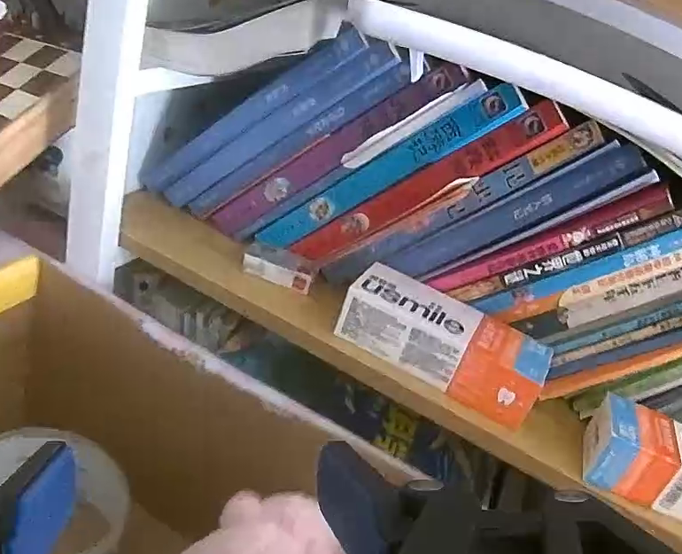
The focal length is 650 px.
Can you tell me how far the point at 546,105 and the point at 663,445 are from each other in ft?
0.758

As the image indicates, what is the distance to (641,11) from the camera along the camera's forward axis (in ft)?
1.273

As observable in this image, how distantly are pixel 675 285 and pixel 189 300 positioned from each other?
37.2cm

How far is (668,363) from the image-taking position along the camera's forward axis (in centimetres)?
42.3

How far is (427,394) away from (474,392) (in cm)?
3.2

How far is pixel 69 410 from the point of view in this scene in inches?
12.88

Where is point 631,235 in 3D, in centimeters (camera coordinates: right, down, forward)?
(19.3, -2.7, 40.4)

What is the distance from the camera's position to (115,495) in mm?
286

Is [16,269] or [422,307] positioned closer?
[16,269]

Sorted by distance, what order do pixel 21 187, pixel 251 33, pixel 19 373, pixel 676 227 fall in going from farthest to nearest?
pixel 21 187
pixel 251 33
pixel 676 227
pixel 19 373

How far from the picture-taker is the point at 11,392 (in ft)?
1.072

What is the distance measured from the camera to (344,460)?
0.386ft

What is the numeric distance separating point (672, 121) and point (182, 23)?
0.358 metres

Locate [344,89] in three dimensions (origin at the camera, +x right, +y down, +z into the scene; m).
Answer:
(0.006, -0.134, 0.466)

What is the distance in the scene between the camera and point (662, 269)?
0.408m

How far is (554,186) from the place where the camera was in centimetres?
42.6

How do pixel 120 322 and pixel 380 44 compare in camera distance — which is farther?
pixel 380 44

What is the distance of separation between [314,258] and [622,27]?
0.953 ft

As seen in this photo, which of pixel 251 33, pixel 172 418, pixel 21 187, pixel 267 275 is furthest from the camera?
pixel 21 187

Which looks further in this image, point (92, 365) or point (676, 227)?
point (676, 227)

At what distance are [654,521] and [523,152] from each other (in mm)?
258

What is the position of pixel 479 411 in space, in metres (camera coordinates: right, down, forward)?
(0.095, 0.088, 0.432)

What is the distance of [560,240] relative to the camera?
42.9 cm
